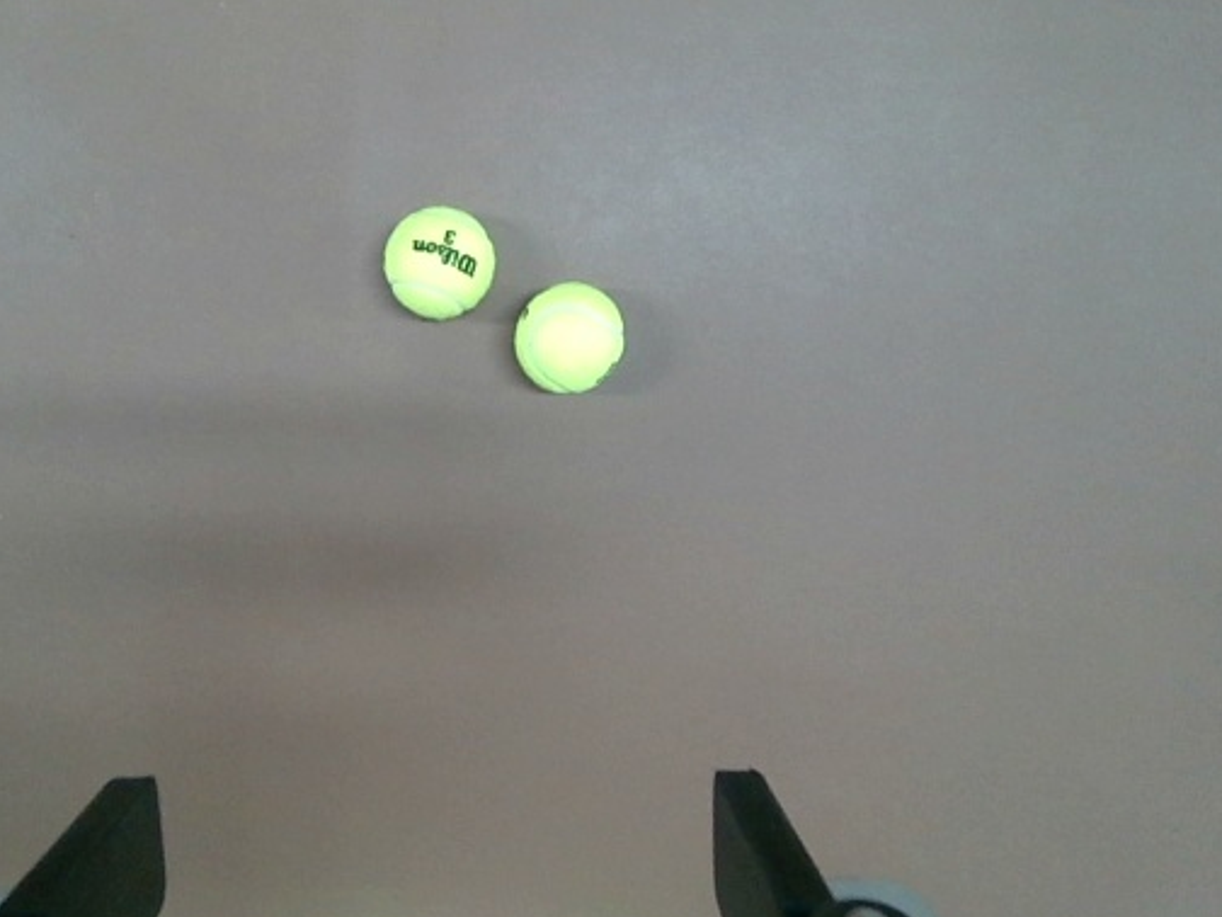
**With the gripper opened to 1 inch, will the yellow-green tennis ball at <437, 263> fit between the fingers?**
Nope.

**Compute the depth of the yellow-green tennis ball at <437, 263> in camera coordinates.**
21.9 inches.

